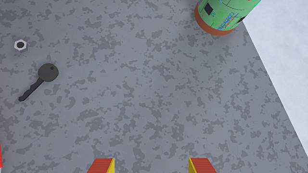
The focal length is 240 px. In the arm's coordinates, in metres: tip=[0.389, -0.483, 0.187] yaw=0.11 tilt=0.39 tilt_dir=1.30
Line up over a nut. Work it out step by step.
Nut: pixel (20, 43)
Going straight down, the gripper lands at: (135, 163)
Gap right in the picture ~ -0.140 m
Gap up in the picture ~ 0.139 m
Picture right, in the arm's axes = (cos(yaw), sin(yaw)) = (cos(0.11), sin(0.11)) = (0.994, 0.110)
Picture up, in the arm's axes = (-sin(yaw), cos(yaw)) = (-0.110, 0.994)
Move = gap right * picture right + gap up * picture up = -0.140 * (0.994, 0.110) + 0.139 * (-0.110, 0.994) = (-0.154, 0.123) m
New position = tip + move = (0.389, -0.483) + (-0.154, 0.123) = (0.235, -0.360) m
Length of the move = sqrt((-0.154)**2 + 0.123**2) = 0.197 m
Lined up to begin with (within 0.02 m)? 0.197 >= 0.02, so no
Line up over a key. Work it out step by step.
Key: pixel (44, 76)
Going straight down, the gripper lands at: (135, 163)
Gap right in the picture ~ -0.109 m
Gap up in the picture ~ 0.098 m
Picture right, in the arm's axes = (cos(yaw), sin(yaw)) = (cos(0.11), sin(0.11)) = (0.994, 0.110)
Picture up, in the arm's axes = (-sin(yaw), cos(yaw)) = (-0.110, 0.994)
Move = gap right * picture right + gap up * picture up = -0.109 * (0.994, 0.110) + 0.098 * (-0.110, 0.994) = (-0.119, 0.085) m
New position = tip + move = (0.389, -0.483) + (-0.119, 0.085) = (0.270, -0.398) m
Length of the move = sqrt((-0.119)**2 + 0.085**2) = 0.146 m
Lined up to begin with (within 0.02 m)? 0.146 >= 0.02, so no
